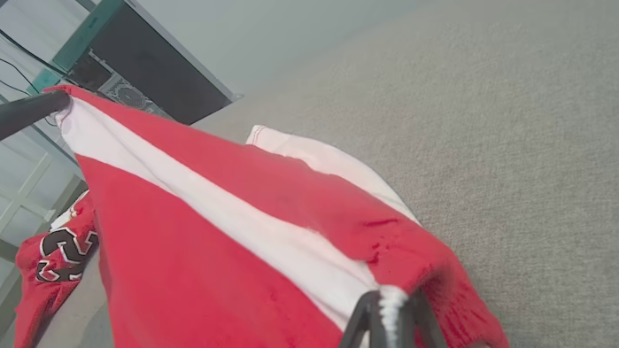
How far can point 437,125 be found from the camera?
0.24 meters

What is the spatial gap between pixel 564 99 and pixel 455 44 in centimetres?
11.2

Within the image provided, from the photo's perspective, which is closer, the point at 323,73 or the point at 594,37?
the point at 594,37

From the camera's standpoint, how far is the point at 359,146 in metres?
0.28

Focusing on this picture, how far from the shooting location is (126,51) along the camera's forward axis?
1379mm

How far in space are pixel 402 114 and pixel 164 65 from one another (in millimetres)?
1291

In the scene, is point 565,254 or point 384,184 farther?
point 384,184

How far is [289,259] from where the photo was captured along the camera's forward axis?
5.51 inches

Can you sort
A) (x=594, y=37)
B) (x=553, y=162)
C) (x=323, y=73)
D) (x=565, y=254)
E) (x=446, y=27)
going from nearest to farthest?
1. (x=565, y=254)
2. (x=553, y=162)
3. (x=594, y=37)
4. (x=446, y=27)
5. (x=323, y=73)

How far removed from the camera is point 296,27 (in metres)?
0.82

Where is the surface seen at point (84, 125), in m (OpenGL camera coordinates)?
(-0.130, 0.027, -0.287)

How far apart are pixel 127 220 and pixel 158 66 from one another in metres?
1.29

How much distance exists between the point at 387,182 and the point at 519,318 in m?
0.11

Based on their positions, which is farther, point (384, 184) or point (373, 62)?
point (373, 62)

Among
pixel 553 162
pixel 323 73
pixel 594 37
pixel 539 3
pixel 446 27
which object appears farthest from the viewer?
pixel 323 73

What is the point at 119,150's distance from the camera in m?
0.26

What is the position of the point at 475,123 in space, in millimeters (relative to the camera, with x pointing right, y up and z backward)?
(85, 27, -221)

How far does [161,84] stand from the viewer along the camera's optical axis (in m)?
1.44

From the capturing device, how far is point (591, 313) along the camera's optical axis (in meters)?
0.13

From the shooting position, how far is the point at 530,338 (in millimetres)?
135

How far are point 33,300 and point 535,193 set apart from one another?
1.701 feet

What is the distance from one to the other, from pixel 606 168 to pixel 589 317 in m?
0.06

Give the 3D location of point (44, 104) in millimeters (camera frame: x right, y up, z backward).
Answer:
(-163, 42, -308)
